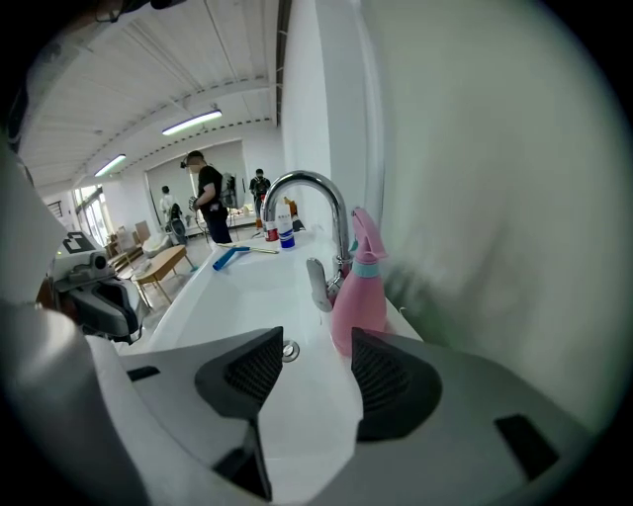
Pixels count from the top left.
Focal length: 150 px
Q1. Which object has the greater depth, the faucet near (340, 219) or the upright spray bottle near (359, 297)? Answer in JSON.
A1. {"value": "faucet"}

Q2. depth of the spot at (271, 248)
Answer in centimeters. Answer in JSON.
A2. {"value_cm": 61.1}

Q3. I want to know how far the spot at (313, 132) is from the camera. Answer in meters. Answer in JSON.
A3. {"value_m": 0.539}

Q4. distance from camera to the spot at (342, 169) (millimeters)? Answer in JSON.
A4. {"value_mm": 437}

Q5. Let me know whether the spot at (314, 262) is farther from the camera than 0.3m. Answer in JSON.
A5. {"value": false}

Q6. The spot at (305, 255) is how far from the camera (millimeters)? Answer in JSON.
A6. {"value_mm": 550}

